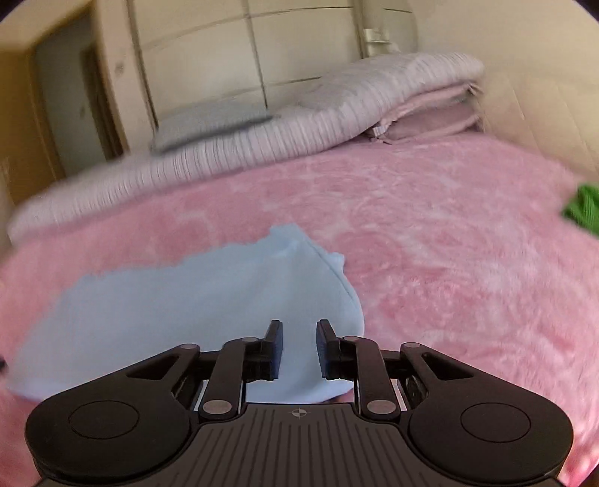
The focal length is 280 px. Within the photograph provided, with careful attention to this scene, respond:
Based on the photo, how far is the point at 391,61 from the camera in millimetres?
731

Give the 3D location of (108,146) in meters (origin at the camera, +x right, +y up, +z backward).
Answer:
(-2.296, 1.354, -2.555)

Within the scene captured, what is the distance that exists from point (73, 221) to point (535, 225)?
1184 millimetres

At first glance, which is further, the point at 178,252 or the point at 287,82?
the point at 287,82

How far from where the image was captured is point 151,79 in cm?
156.7

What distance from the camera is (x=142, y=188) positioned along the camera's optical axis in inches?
27.54

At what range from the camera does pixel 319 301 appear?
22.3cm

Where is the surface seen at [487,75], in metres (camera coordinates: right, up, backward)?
(0.638, 0.631, -0.633)

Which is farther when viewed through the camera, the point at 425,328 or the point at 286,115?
the point at 286,115

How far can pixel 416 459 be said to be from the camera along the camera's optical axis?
40 mm

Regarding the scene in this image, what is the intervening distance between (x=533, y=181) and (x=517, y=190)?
0.279 feet

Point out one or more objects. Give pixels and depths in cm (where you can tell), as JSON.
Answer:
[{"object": "green cloth", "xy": [584, 206]}, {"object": "blanket", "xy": [449, 244], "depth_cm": 31.1}]

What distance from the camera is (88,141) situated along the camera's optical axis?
2388 mm

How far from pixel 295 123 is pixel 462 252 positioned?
57.6cm

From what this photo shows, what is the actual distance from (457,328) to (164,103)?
2.27 metres

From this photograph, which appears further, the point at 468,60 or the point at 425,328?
the point at 468,60

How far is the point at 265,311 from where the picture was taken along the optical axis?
0.729 feet

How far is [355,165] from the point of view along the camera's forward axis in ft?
2.01
